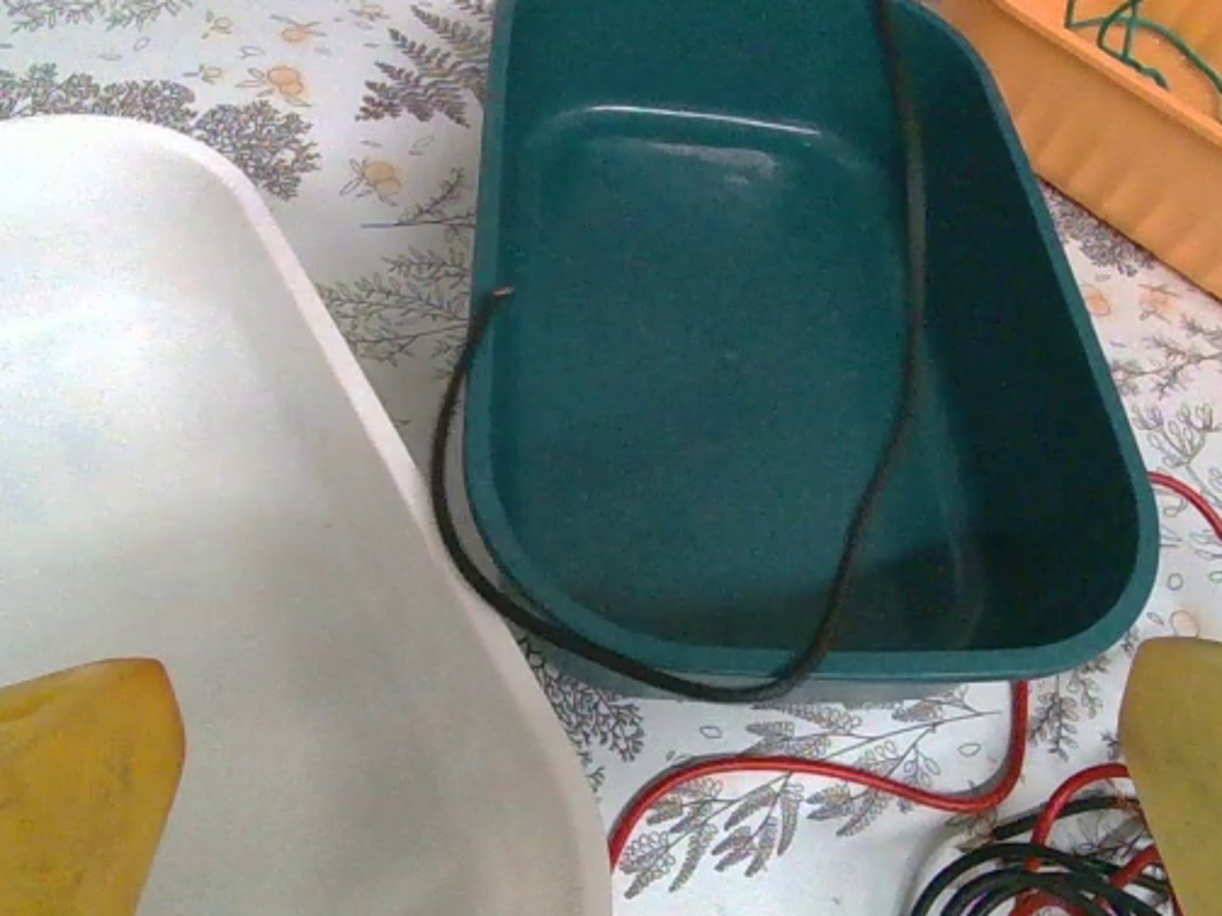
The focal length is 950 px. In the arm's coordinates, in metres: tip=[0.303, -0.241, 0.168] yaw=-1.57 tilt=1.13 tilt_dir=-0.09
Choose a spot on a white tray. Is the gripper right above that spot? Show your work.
White tray: pixel (88, 448)
Spot straight below the gripper: (548, 861)
Error right in the picture ~ -0.122 m
Error up in the picture ~ 0.104 m
Picture right, in the arm's axes = (cos(yaw), sin(yaw)) = (cos(-1.57), sin(-1.57)) = (0.001, -1.000)
Picture up, in the arm's axes = (-sin(yaw), cos(yaw)) = (1.000, 0.001)
Move = error right * picture right + error up * picture up = -0.122 * (0.001, -1.000) + 0.104 * (1.000, 0.001) = (0.104, 0.122) m
Goal = tip + move = (0.303, -0.241) + (0.104, 0.122) = (0.407, -0.119) m
Distance to move = sqrt(0.104**2 + 0.122**2) = 0.160 m
Lined up (within 0.02 m)? 0.160 >= 0.02, so no
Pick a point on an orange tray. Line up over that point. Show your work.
Orange tray: pixel (1206, 132)
Spot straight below the gripper: (548, 861)
Error right in the picture ~ 0.212 m
Error up in the picture ~ 0.225 m
Picture right, in the arm's axes = (cos(yaw), sin(yaw)) = (cos(-1.57), sin(-1.57)) = (0.001, -1.000)
Picture up, in the arm's axes = (-sin(yaw), cos(yaw)) = (1.000, 0.001)
Move = error right * picture right + error up * picture up = 0.212 * (0.001, -1.000) + 0.225 * (1.000, 0.001) = (0.225, -0.212) m
Goal = tip + move = (0.303, -0.241) + (0.225, -0.212) = (0.528, -0.453) m
Distance to move = sqrt(0.225**2 + (-0.212)**2) = 0.309 m
Already lined up (within 0.02 m)? 0.309 >= 0.02, so no
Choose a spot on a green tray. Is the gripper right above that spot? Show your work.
Green tray: pixel (793, 326)
Spot straight below the gripper: (548, 861)
Error right in the picture ~ 0.079 m
Error up in the picture ~ 0.171 m
Picture right, in the arm's axes = (cos(yaw), sin(yaw)) = (cos(-1.57), sin(-1.57)) = (0.001, -1.000)
Picture up, in the arm's axes = (-sin(yaw), cos(yaw)) = (1.000, 0.001)
Move = error right * picture right + error up * picture up = 0.079 * (0.001, -1.000) + 0.171 * (1.000, 0.001) = (0.171, -0.079) m
Goal = tip + move = (0.303, -0.241) + (0.171, -0.079) = (0.474, -0.320) m
Distance to move = sqrt(0.171**2 + (-0.079)**2) = 0.188 m
Lined up (within 0.02 m)? 0.188 >= 0.02, so no
